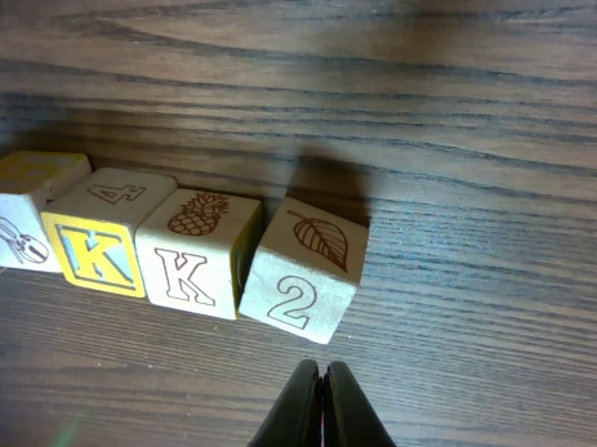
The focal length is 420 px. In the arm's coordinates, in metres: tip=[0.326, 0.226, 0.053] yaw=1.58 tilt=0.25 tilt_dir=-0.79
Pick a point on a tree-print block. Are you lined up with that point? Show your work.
Tree-print block: at (307, 263)
Going straight down, the gripper lands at: (338, 296)
Error right in the picture ≈ -0.009 m
Error up in the picture ≈ 0.010 m
Picture right, in the arm's axes = (cos(yaw), sin(yaw)) = (cos(1.58), sin(1.58)) = (-0.009, 1.000)
Picture up, in the arm's axes = (-sin(yaw), cos(yaw)) = (-1.000, -0.009)
Move = error right × picture right + error up × picture up = -0.009 × (-0.009, 1.000) + 0.010 × (-1.000, -0.009) = (-0.010, -0.009) m
New position = tip + move = (0.326, 0.226) + (-0.010, -0.009) = (0.316, 0.217) m
Length of the move = √((-0.010)² + (-0.009)²) = 0.013 m
Lined up (within 0.02 m)? 0.013 < 0.02, so yes
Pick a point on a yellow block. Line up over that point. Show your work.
Yellow block: at (93, 245)
Going straight down, the gripper lands at: (338, 296)
Error right in the picture ≈ -0.075 m
Error up in the picture ≈ 0.007 m
Picture right, in the arm's axes = (cos(yaw), sin(yaw)) = (cos(1.58), sin(1.58)) = (-0.009, 1.000)
Picture up, in the arm's axes = (-sin(yaw), cos(yaw)) = (-1.000, -0.009)
Move = error right × picture right + error up × picture up = -0.075 × (-0.009, 1.000) + 0.007 × (-1.000, -0.009) = (-0.006, -0.075) m
New position = tip + move = (0.326, 0.226) + (-0.006, -0.075) = (0.320, 0.151) m
Length of the move = √((-0.006)² + (-0.075)²) = 0.075 m
Lined up before moving (within 0.02 m)? 0.075 ≥ 0.02, so no
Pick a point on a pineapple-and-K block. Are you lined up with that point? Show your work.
Pineapple-and-K block: at (199, 233)
Going straight down, the gripper lands at: (338, 296)
Error right in the picture ≈ -0.042 m
Error up in the picture ≈ 0.012 m
Picture right, in the arm's axes = (cos(yaw), sin(yaw)) = (cos(1.58), sin(1.58)) = (-0.009, 1.000)
Picture up, in the arm's axes = (-sin(yaw), cos(yaw)) = (-1.000, -0.009)
Move = error right × picture right + error up × picture up = -0.042 × (-0.009, 1.000) + 0.012 × (-1.000, -0.009) = (-0.012, -0.042) m
New position = tip + move = (0.326, 0.226) + (-0.012, -0.042) = (0.314, 0.184) m
Length of the move = √((-0.012)² + (-0.042)²) = 0.044 m
Lined up (within 0.02 m)? 0.044 ≥ 0.02, so no
